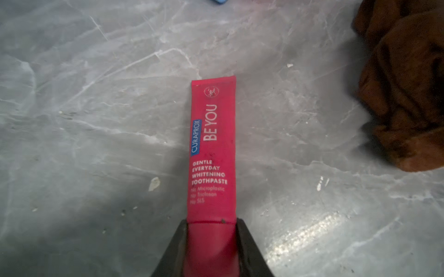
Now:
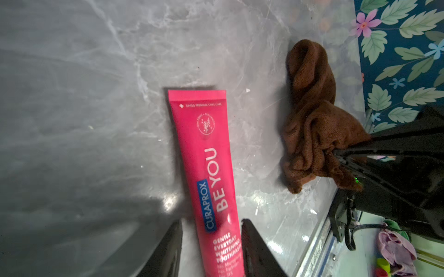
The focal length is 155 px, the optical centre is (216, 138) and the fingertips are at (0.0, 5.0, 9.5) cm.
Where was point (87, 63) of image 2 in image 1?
[176, 74]
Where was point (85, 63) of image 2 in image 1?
[175, 74]
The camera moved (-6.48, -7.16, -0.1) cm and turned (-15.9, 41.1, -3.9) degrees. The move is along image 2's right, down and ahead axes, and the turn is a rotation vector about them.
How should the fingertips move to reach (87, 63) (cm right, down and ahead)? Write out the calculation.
Match in image 1: (176, 74)
Lens distortion: small
Corrected for the turn = (176, 74) rotated by (15.9, -41.1, 3.9) degrees = (-46, -88)
Shift in y = -88 - 63 = -151 px
Pixels from centre = -88 - 138 = -226 px
Depth = (focal length · move down - pixels from centre · move ahead) / shift = (155 · (-7.16) - (-226) · (-0.1)) / (-151) = (-1109.8 - 22.6) / (-151) = -1132.4 / (-151) = 7.5 cm
Right of the camera ≈ -6.2 cm
Down from the camera ≈ -3.4 cm
Offset = (right, down, depth) - fingertips = (-6.2, -3.4, 7.5) - (0.0, 5.0, 9.5) = (-6.2, -8.4, -2.0) cm
Is that point where the fingertips would close? no
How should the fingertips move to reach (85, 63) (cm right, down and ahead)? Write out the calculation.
Match in image 1: (175, 74)
Lens distortion: small
Corrected for the turn = (175, 74) rotated by (15.9, -41.1, 3.9) degrees = (-50, -90)
Shift in y = -90 - 63 = -153 px
Pixels from centre = -90 - 138 = -228 px
Depth = (focal length · move down - pixels from centre · move ahead) / shift = (155 · (-7.16) - (-228) · (-0.1)) / (-153) = (-1109.8 - 22.8) / (-153) = -1132.6 / (-153) = 7.4 cm
Right of the camera ≈ -6.2 cm
Down from the camera ≈ -3.4 cm
Offset = (right, down, depth) - fingertips = (-6.2, -3.4, 7.4) - (0.0, 5.0, 9.5) = (-6.2, -8.4, -2.1) cm
Is that point where the fingertips would close? no
